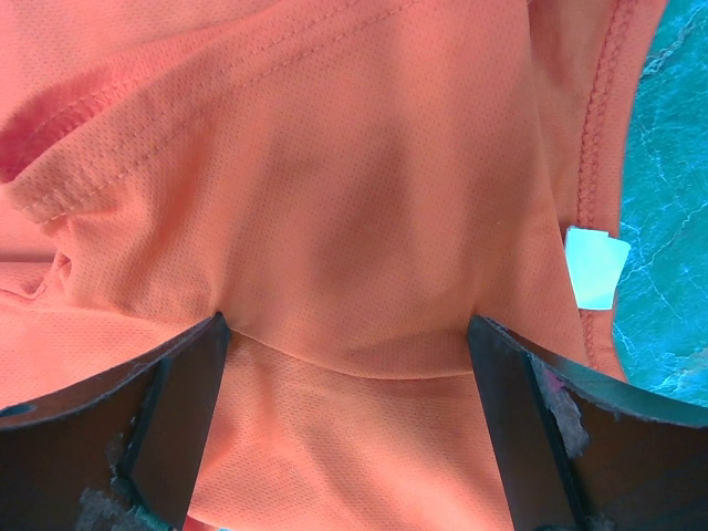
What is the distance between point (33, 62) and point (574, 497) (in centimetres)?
18.2

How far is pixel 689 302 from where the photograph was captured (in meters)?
0.15

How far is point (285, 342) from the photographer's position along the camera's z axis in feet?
0.47

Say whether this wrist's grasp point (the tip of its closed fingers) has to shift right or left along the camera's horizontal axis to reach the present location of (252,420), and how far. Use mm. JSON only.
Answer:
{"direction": "left", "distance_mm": 33}

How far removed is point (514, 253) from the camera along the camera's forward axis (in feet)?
0.47

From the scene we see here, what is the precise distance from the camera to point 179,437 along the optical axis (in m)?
0.11

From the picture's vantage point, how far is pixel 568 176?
142 mm

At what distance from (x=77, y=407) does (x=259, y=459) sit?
9.4cm

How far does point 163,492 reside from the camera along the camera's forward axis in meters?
0.10

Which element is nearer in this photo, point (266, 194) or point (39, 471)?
point (39, 471)

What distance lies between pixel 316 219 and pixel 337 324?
0.04 m

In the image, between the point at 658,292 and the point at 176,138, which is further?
the point at 658,292

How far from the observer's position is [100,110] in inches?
5.10

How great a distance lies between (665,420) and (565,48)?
0.380 feet

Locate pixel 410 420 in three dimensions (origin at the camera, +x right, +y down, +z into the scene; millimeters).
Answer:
(21, 54, 150)

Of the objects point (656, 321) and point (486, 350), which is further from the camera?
point (656, 321)

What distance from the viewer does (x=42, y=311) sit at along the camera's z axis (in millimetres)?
149

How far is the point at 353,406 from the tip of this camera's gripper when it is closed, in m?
0.03

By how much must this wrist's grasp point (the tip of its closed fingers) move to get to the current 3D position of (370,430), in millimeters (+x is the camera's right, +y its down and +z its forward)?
(8, 37, 2)

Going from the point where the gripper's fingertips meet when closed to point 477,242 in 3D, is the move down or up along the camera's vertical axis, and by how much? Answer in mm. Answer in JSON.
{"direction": "up", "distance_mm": 28}

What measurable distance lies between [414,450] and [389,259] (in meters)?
0.07

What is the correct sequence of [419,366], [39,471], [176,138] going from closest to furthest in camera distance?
[39,471] → [176,138] → [419,366]

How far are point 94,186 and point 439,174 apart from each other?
10.3cm

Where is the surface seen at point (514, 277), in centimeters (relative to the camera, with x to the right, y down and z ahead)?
(5.4, 0.3, 14.3)

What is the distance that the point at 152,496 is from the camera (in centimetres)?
9.4

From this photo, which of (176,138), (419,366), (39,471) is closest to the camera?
(39,471)

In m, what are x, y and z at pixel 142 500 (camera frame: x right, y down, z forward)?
(-0.044, 0.049, 0.090)
